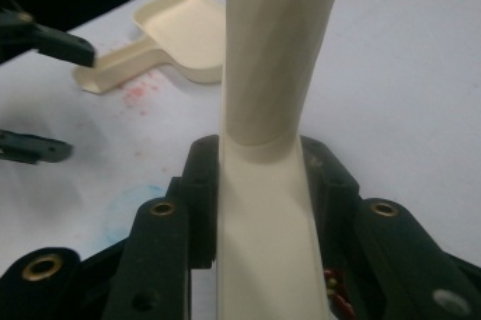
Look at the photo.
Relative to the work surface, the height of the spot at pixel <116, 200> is 0mm.
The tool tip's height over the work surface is 77mm.
